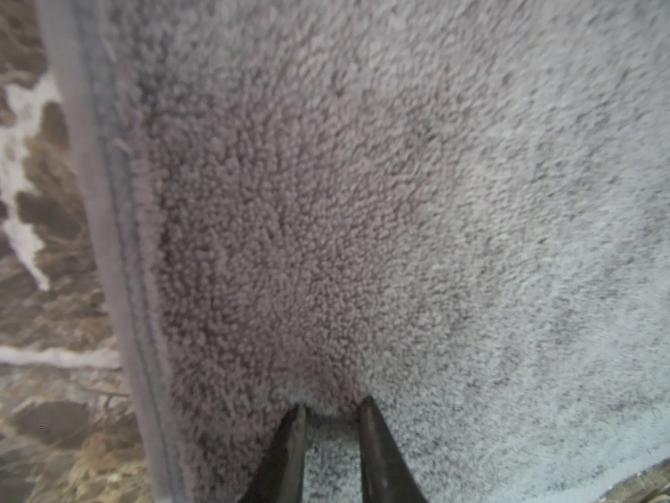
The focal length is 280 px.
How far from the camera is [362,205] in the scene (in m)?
0.07

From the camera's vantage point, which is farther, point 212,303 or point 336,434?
point 336,434

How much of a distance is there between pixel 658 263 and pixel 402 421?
11.3cm

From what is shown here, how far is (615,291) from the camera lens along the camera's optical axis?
108mm

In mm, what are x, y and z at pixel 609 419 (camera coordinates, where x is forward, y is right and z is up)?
(146, 141, -81)

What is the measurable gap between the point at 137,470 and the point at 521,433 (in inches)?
5.86

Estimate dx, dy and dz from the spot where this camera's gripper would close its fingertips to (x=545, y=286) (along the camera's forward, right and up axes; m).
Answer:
(0.003, 0.075, 0.039)

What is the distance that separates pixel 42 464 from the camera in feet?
0.25

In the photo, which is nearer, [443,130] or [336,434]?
[443,130]

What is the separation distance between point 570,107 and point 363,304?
0.08 m

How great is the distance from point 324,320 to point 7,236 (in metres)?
0.07

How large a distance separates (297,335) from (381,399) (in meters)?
0.04

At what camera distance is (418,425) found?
10.4 centimetres

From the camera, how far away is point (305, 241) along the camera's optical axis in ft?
0.23

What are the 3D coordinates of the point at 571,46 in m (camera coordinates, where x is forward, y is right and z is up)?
(0.075, 0.063, 0.051)

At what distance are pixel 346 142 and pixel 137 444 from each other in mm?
102

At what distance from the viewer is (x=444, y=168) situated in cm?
7.6

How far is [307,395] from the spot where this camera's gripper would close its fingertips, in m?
0.01

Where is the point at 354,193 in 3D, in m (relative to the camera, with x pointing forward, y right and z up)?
(0.072, 0.005, 0.014)

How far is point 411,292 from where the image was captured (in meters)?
0.09

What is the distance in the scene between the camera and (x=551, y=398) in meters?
0.12

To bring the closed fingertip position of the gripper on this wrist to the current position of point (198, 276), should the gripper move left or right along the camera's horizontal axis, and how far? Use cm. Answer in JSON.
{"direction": "left", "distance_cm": 3.1}

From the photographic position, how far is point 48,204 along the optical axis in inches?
2.36

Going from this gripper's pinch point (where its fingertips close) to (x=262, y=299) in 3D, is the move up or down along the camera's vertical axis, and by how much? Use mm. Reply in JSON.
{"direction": "up", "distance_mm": 39}

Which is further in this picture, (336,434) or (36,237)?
(336,434)
